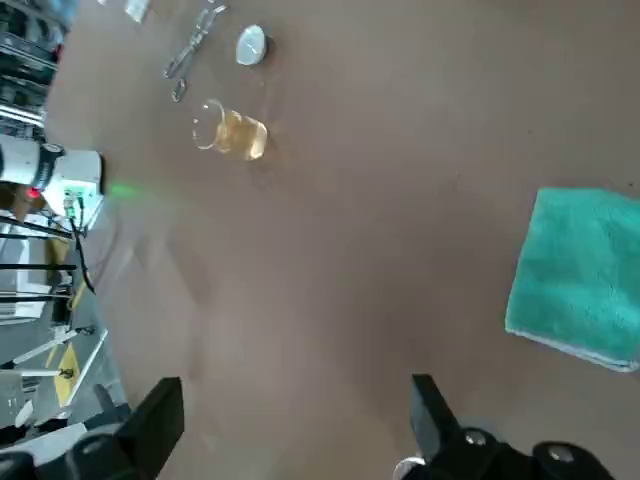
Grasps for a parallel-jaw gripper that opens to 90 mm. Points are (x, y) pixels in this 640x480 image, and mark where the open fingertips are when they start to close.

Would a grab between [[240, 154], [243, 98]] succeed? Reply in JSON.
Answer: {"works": false, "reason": "slips"}

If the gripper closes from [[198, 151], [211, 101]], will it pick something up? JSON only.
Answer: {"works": false, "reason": "misses"}

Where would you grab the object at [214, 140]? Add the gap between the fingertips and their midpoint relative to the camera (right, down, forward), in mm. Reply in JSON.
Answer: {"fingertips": [[217, 157], [234, 104]], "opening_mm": 90, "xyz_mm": [-156, -180, 628]}

